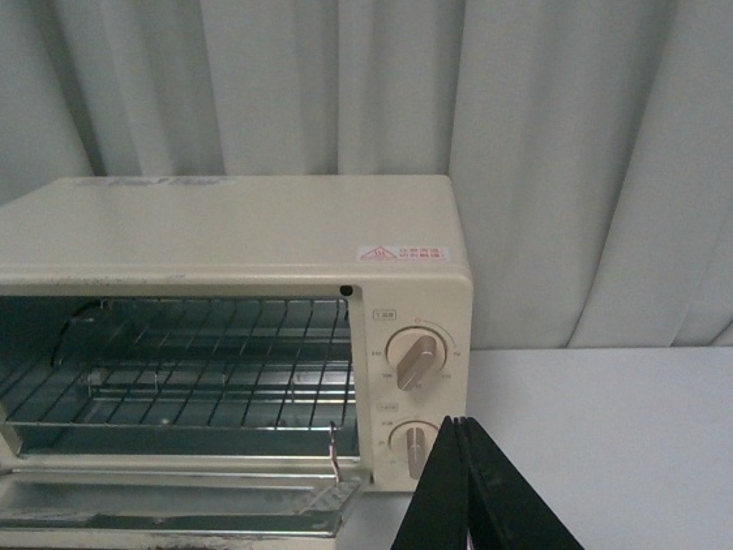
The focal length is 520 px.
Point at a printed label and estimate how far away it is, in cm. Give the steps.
Location: (368, 253)
Opposite edges: (358, 253), (449, 253)
Span in pixels = 449 - 358 = 91 px
True span ≈ 5.5 cm
Depth = focal length × true span / span in pixels = 520 × 5.5 / 91 = 31.4 cm
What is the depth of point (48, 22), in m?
0.42
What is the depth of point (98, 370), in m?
0.46
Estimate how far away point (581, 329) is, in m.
0.56
